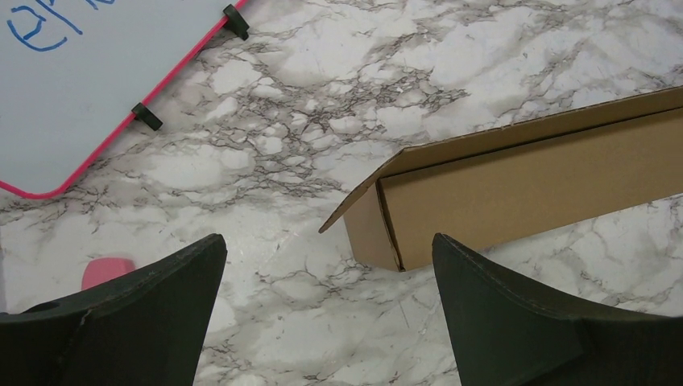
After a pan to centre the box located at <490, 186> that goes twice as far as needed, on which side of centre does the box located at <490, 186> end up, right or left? left
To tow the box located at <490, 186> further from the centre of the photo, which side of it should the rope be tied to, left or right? right
